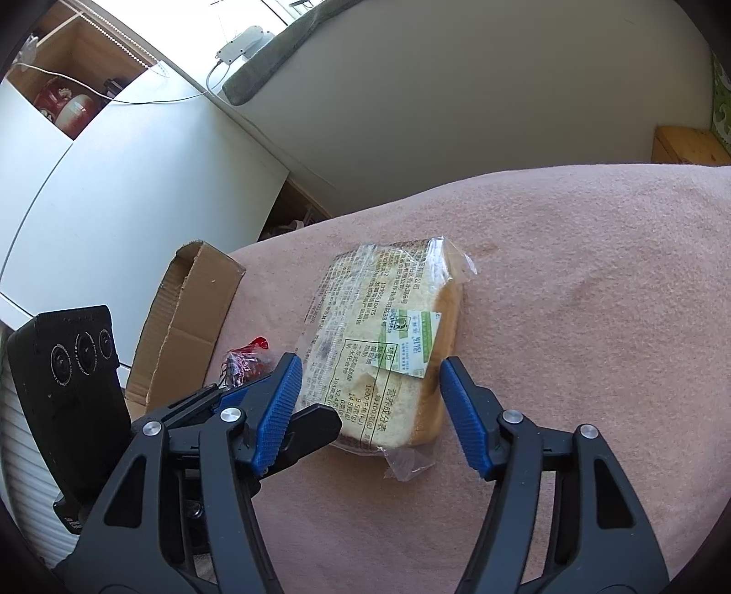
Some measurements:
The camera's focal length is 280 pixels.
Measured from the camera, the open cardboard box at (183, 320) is 0.239 meters away.
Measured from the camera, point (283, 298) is 0.238 meters away.
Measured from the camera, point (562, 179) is 0.132 meters away.
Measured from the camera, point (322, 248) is 0.237 meters away.
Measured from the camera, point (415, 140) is 0.530 meters away.
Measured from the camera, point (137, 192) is 0.382 meters away.
